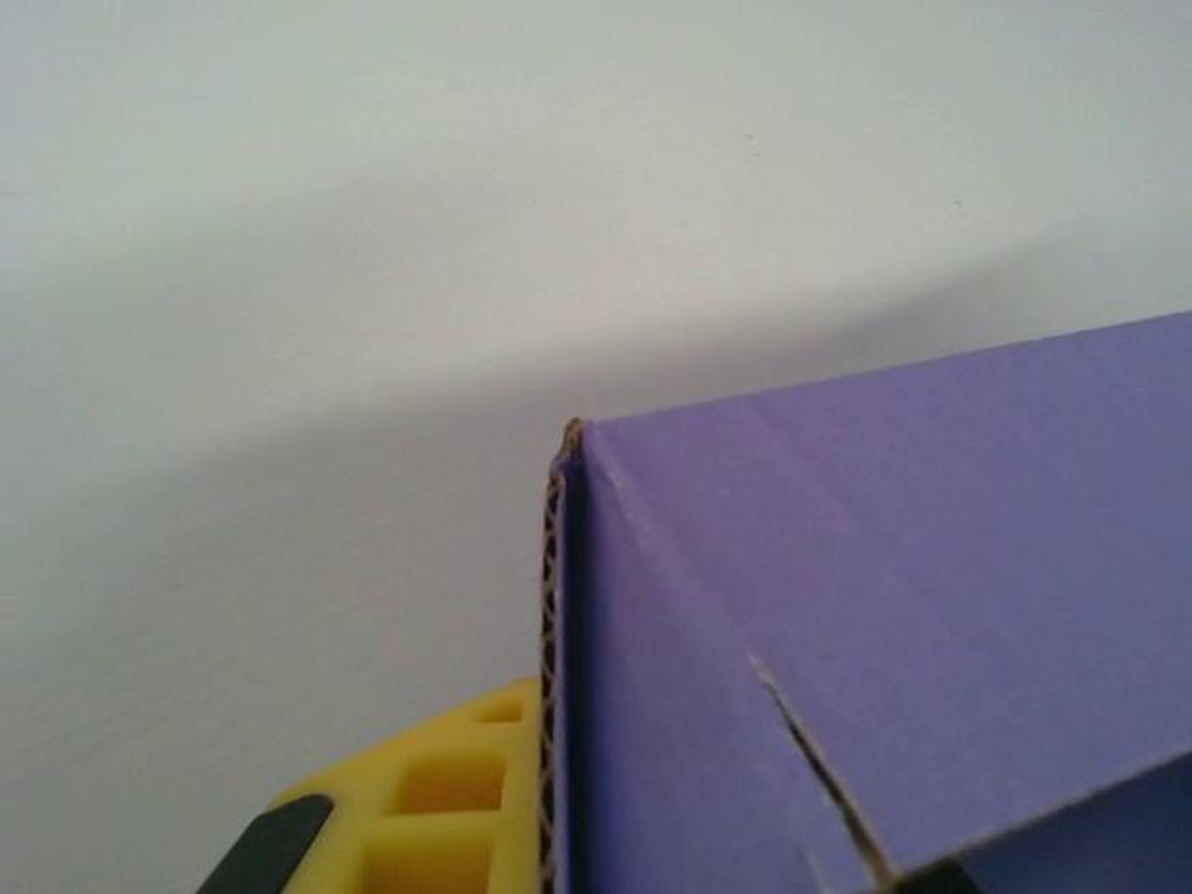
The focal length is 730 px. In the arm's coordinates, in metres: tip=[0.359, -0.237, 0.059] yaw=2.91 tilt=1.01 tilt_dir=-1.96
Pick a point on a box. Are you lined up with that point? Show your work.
Box: at (751, 697)
Spot straight below the gripper: (605, 717)
Offset right in the image ≈ 0.002 m
Offset up in the image ≈ -0.006 m (as if seen from straight overhead; perspective puts the point's pixel above the landing spot)
Image right, in the arm's axes = (cos(yaw), sin(yaw)) = (cos(2.91), sin(2.91)) = (-0.973, 0.230)
Image up, in the arm's axes = (-sin(yaw), cos(yaw)) = (-0.230, -0.973)
Move = offset right × image right + offset up × image up = 0.002 × (-0.973, 0.230) + (-0.006) × (-0.230, -0.973) = (-0.001, 0.006) m
Target = tip + move = (0.359, -0.237) + (-0.001, 0.006) = (0.358, -0.231) m
Distance to move = √((-0.001)² + 0.006²) = 0.006 m
Lined up (within 0.02 m)? 0.006 < 0.02, so yes
